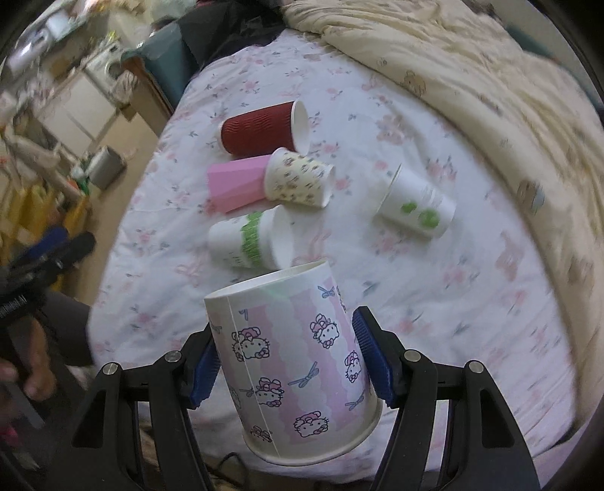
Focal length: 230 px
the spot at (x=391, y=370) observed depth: 6.9cm
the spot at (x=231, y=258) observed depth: 24.3cm
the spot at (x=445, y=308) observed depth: 21.8cm
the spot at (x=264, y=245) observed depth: 22.1cm
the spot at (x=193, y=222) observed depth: 31.6cm
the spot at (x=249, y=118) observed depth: 28.9cm
